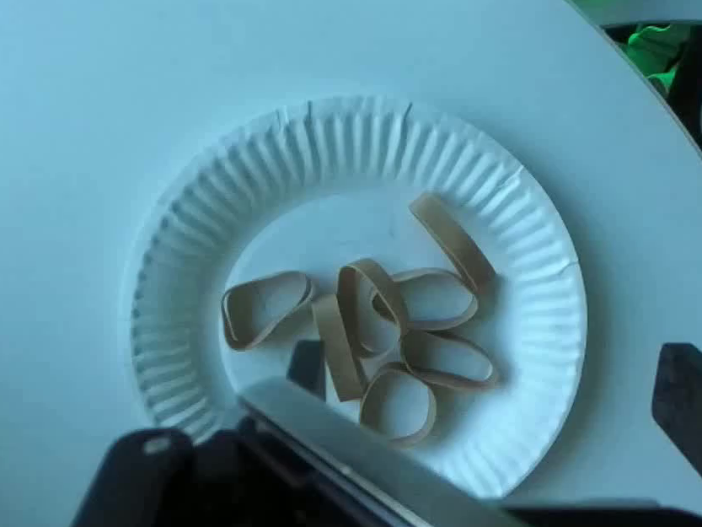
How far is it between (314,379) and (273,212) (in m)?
0.182

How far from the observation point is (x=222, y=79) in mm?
296

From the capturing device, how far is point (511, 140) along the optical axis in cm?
29.8

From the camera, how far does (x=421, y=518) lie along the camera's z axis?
0.263ft

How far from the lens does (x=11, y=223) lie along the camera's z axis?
309 mm

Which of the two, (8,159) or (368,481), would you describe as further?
(8,159)

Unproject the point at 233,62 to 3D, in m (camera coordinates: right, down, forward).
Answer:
(-0.054, -0.094, 0.294)

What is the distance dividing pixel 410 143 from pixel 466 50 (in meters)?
0.050

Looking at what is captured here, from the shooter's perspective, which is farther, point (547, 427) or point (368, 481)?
point (547, 427)

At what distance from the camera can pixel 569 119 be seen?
11.64 inches

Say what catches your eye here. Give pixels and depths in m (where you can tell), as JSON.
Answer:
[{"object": "rubber bands", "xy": [337, 343]}, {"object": "plate", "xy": [543, 332], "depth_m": 0.309}]

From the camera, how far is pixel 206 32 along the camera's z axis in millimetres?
292

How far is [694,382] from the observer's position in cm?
14.0

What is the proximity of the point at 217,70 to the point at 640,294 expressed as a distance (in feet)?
0.784

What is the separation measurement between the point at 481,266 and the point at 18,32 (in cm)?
24.2

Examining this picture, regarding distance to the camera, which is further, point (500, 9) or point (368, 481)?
point (500, 9)

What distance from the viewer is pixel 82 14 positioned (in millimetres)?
292

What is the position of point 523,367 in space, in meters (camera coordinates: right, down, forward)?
(0.089, 0.054, 0.315)
